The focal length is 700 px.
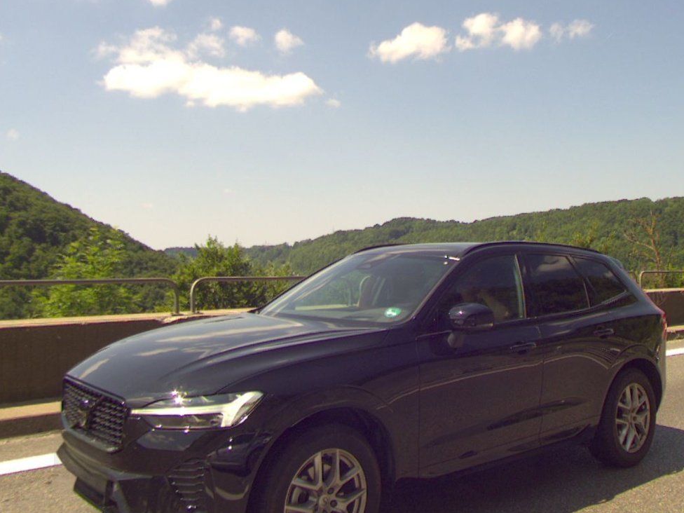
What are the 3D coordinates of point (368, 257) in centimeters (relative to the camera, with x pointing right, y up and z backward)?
(21, -1, -519)

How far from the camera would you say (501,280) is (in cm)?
493

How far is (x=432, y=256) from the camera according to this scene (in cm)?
477

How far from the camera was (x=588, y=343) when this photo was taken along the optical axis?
4.72 meters

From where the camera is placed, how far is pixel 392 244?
530 cm

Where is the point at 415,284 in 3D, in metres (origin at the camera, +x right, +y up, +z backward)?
(0.58, -0.21, -5.44)

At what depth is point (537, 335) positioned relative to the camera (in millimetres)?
4382

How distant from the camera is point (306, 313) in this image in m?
4.45

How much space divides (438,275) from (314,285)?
3.18ft

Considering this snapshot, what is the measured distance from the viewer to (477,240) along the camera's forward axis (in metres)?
4.88

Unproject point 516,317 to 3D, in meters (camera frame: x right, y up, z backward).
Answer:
(1.14, -0.38, -4.47)

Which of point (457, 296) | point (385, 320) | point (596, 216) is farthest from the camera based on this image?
point (596, 216)

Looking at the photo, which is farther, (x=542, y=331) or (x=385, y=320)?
(x=542, y=331)

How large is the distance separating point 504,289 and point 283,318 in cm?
158

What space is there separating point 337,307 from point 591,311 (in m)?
1.85

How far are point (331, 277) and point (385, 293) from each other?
64cm

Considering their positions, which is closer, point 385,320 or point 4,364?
point 385,320

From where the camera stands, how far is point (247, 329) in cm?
399

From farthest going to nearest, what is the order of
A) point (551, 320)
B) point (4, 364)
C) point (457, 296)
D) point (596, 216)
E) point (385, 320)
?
point (596, 216) → point (4, 364) → point (551, 320) → point (457, 296) → point (385, 320)

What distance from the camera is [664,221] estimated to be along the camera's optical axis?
24.3 m

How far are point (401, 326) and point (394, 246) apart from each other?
152 centimetres

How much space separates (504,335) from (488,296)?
0.63 meters

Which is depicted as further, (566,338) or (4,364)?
(4,364)
